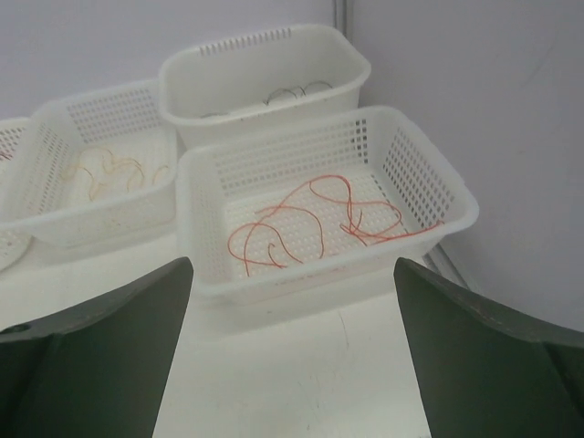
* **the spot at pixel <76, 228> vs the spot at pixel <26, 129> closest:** The spot at pixel <76, 228>
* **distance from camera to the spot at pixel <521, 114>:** 0.36 m
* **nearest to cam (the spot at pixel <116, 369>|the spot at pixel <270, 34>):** The spot at pixel <116, 369>
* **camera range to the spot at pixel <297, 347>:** 0.43 m
